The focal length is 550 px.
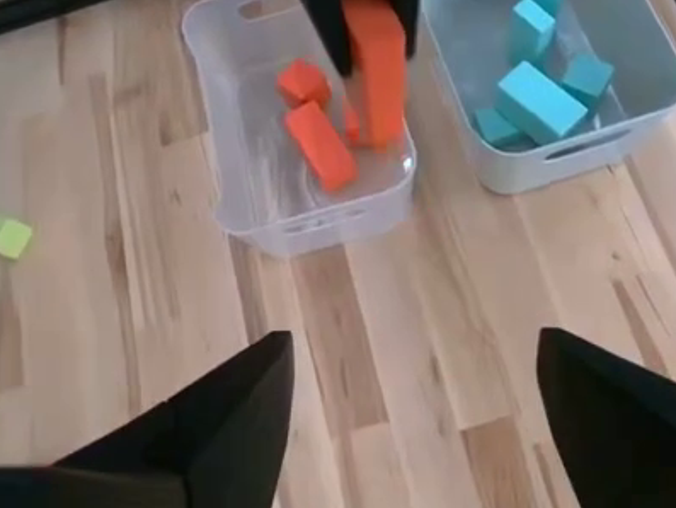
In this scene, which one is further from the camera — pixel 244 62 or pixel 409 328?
pixel 244 62

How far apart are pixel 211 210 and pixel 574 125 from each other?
28.8 centimetres

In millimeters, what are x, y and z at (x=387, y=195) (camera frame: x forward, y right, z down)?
(353, 32, -38)

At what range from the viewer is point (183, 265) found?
17.77 inches

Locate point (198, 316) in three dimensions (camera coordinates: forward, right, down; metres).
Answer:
(0.435, -0.108, 0.048)

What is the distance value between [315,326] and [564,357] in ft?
1.09

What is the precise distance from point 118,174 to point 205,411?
461 mm

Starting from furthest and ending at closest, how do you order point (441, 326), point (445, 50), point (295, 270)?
point (445, 50) → point (295, 270) → point (441, 326)

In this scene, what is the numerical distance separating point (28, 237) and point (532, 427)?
432mm

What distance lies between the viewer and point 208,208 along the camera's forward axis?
0.46 m

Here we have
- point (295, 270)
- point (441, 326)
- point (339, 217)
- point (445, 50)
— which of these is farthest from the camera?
point (445, 50)

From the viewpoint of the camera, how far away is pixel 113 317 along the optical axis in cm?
44.8

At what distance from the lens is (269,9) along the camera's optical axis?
0.44m

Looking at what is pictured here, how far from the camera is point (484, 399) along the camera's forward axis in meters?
0.38

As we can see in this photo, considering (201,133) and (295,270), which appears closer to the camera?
(295,270)

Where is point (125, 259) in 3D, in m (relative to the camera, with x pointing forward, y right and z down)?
(0.462, -0.174, 0.005)

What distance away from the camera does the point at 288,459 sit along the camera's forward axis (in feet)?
1.28

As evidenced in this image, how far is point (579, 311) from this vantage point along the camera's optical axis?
1.255 ft

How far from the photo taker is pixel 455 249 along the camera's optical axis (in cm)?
41.3

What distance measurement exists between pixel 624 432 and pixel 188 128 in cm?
47.0

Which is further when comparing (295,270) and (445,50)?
(445,50)

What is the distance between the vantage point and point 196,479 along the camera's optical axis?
6.1cm

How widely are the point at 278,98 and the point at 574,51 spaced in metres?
0.25
